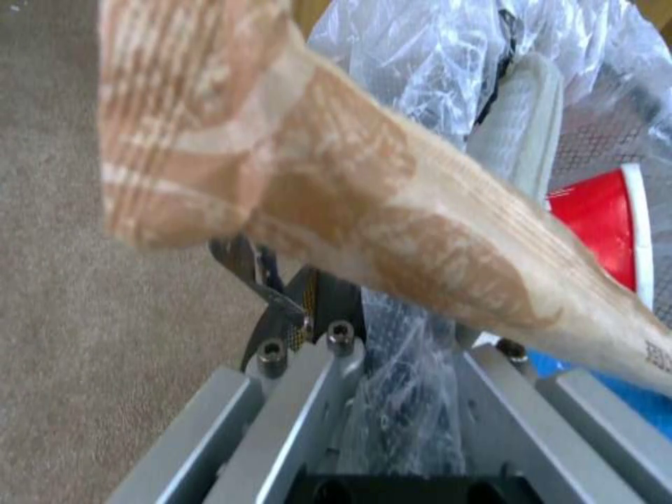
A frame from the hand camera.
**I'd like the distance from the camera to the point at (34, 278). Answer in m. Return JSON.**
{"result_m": 0.407}

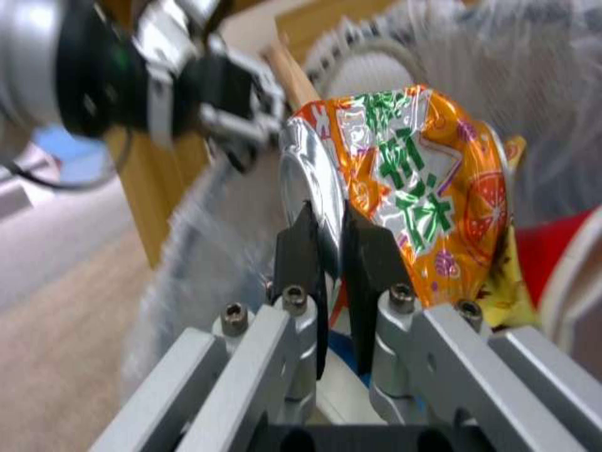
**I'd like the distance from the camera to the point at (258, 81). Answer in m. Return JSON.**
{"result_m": 0.184}

